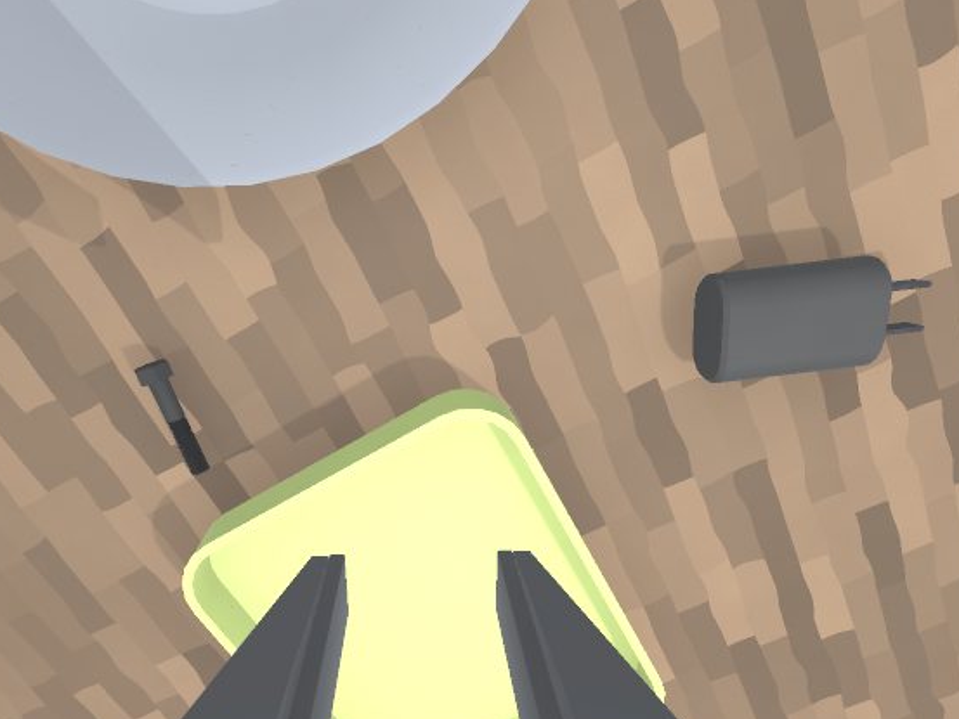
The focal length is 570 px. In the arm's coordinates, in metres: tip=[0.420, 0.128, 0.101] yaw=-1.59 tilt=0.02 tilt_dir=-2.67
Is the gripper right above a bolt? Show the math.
Bolt: pixel (172, 413)
Where the gripper would land: (414, 404)
Error right in the picture ~ -0.073 m
Error up in the picture ~ 0.002 m
Picture right, in the arm's axes = (cos(yaw), sin(yaw)) = (cos(-1.59), sin(-1.59)) = (-0.019, -1.000)
Picture up, in the arm's axes = (-sin(yaw), cos(yaw)) = (1.000, -0.019)
Move = error right * picture right + error up * picture up = -0.073 * (-0.019, -1.000) + 0.002 * (1.000, -0.019) = (0.003, 0.073) m
Target = tip + move = (0.420, 0.128) + (0.003, 0.073) = (0.423, 0.201) m
Length of the move = sqrt(0.003**2 + 0.073**2) = 0.073 m
Lined up (within 0.02 m)? 0.073 >= 0.02, so no
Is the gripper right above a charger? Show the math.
Charger: pixel (795, 317)
Where the gripper would land: (414, 404)
Error right in the picture ~ 0.104 m
Error up in the picture ~ 0.029 m
Picture right, in the arm's axes = (cos(yaw), sin(yaw)) = (cos(-1.59), sin(-1.59)) = (-0.019, -1.000)
Picture up, in the arm's axes = (-sin(yaw), cos(yaw)) = (1.000, -0.019)
Move = error right * picture right + error up * picture up = 0.104 * (-0.019, -1.000) + 0.029 * (1.000, -0.019) = (0.027, -0.105) m
Target = tip + move = (0.420, 0.128) + (0.027, -0.105) = (0.447, 0.023) m
Length of the move = sqrt(0.027**2 + (-0.105)**2) = 0.108 m
Lined up (within 0.02 m)? 0.108 >= 0.02, so no
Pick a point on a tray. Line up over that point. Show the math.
Tray: pixel (413, 596)
Where the gripper would land: (414, 404)
Error right in the picture ~ -0.002 m
Error up in the picture ~ -0.071 m
Picture right, in the arm's axes = (cos(yaw), sin(yaw)) = (cos(-1.59), sin(-1.59)) = (-0.019, -1.000)
Picture up, in the arm's axes = (-sin(yaw), cos(yaw)) = (1.000, -0.019)
Move = error right * picture right + error up * picture up = -0.002 * (-0.019, -1.000) + (-0.071) * (1.000, -0.019) = (-0.071, 0.003) m
Target = tip + move = (0.420, 0.128) + (-0.071, 0.003) = (0.349, 0.131) m
Length of the move = sqrt((-0.071)**2 + 0.003**2) = 0.071 m
Lined up before moving (within 0.02 m)? 0.071 >= 0.02, so no
